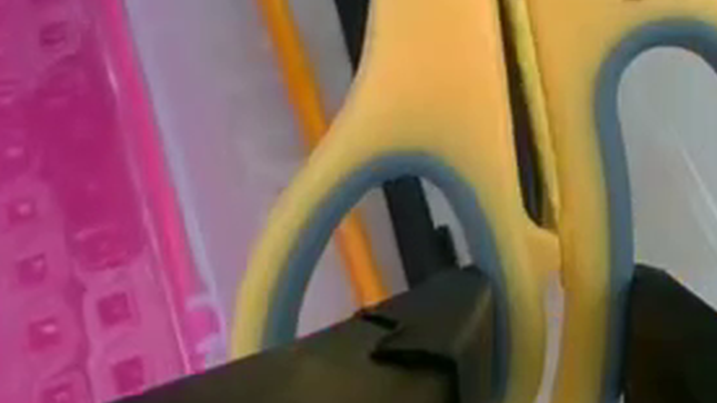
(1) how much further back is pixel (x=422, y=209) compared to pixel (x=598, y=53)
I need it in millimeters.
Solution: 113 mm
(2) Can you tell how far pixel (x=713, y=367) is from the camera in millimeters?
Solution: 77 mm
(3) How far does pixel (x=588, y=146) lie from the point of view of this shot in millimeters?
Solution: 98 mm
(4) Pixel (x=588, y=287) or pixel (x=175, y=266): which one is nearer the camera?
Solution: pixel (x=588, y=287)
